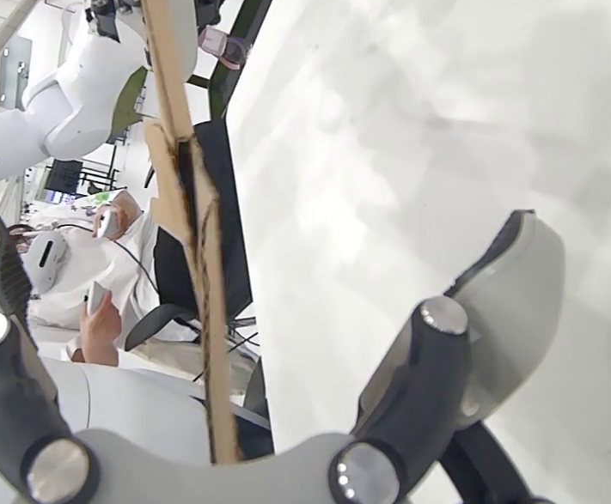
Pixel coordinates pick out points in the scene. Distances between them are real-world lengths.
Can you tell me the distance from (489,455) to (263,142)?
508mm

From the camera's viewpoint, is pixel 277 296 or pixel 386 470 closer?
pixel 386 470

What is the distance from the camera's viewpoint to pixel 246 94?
64.3 centimetres

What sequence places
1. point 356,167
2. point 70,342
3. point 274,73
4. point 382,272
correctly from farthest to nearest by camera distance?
1. point 70,342
2. point 274,73
3. point 356,167
4. point 382,272

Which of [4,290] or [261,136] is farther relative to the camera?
[261,136]

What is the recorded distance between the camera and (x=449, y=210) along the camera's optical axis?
0.892ft

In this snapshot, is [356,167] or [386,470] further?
[356,167]

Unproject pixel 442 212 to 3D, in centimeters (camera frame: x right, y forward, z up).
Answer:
(8.7, 27.8, 2.7)

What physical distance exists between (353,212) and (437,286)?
0.108 metres

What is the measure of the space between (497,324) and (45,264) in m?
1.026

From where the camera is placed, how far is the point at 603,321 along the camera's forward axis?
0.194 m

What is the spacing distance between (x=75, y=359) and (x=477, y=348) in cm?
94.2

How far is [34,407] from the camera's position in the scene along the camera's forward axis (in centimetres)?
6.6

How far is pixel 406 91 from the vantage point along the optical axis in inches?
12.34

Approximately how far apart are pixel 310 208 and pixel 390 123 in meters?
0.128

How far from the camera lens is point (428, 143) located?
291mm

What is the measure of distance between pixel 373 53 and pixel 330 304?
0.741 ft

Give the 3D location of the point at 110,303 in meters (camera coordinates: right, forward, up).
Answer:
(-0.457, 0.927, -0.123)

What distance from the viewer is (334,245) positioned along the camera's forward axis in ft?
1.249

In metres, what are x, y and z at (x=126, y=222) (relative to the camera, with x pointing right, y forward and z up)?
(-0.462, 1.007, 0.074)

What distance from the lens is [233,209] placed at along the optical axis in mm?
817

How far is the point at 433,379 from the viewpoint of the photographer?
0.250ft

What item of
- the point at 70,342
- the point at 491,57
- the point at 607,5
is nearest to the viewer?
the point at 607,5
